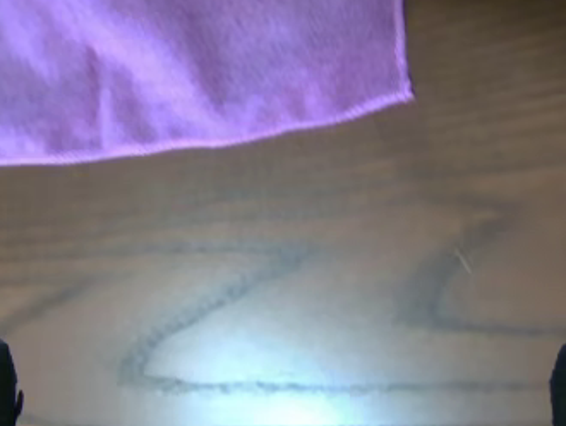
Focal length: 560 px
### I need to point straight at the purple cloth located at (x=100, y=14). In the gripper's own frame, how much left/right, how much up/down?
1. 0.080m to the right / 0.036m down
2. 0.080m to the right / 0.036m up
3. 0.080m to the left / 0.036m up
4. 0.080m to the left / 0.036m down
3. 0.080m to the left / 0.036m up

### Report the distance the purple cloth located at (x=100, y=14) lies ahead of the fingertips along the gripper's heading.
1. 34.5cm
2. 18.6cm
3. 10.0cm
2. 18.6cm

